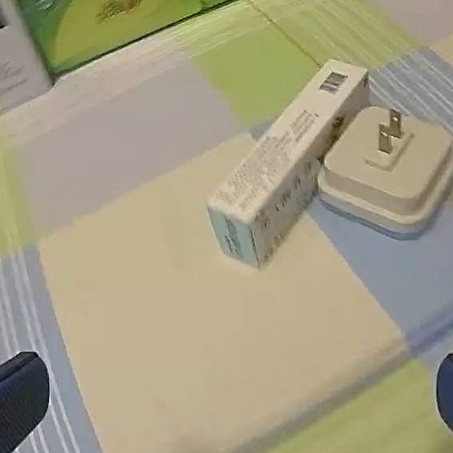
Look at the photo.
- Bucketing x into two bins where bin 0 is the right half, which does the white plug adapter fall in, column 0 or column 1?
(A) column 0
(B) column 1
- A
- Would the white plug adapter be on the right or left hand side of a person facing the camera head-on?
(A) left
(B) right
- A
